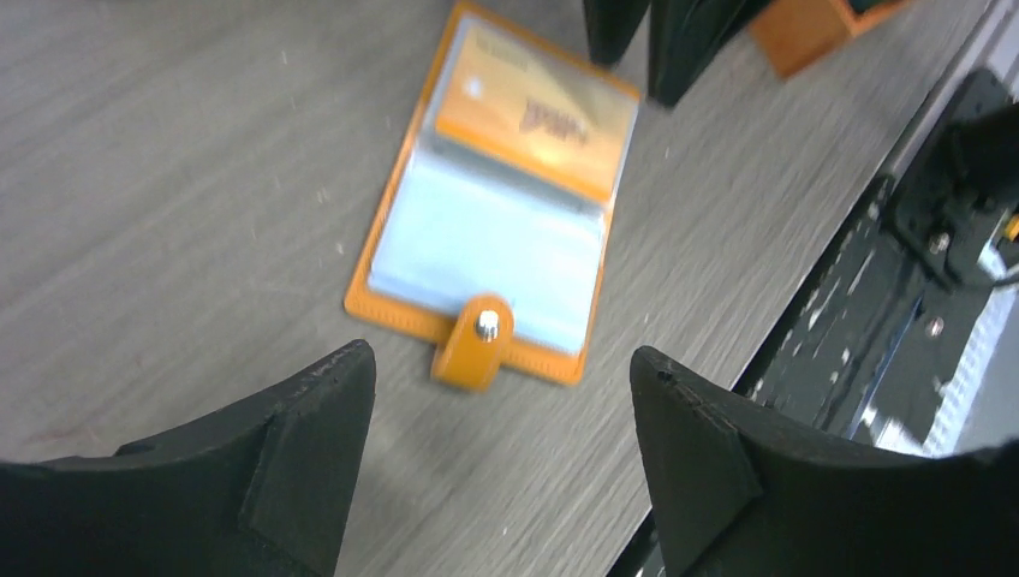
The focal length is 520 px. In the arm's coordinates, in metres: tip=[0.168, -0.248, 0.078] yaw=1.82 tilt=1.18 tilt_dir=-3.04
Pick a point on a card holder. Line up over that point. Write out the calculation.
Card holder: at (493, 219)
Going straight down, the gripper lands at: (456, 374)
Offset right in the image ≈ 0.017 m
Offset up in the image ≈ 0.069 m
Image right, in the arm's axes = (cos(yaw), sin(yaw)) = (cos(1.82), sin(1.82)) = (-0.247, 0.969)
Image up, in the arm's axes = (-sin(yaw), cos(yaw)) = (-0.969, -0.247)
Move = offset right * image right + offset up * image up = 0.017 * (-0.247, 0.969) + 0.069 * (-0.969, -0.247) = (-0.071, -0.001) m
New position = tip + move = (0.168, -0.248) + (-0.071, -0.001) = (0.097, -0.249) m
Length of the move = sqrt((-0.071)^2 + (-0.001)^2) = 0.071 m
Lined up already (within 0.02 m)? 0.071 >= 0.02, so no
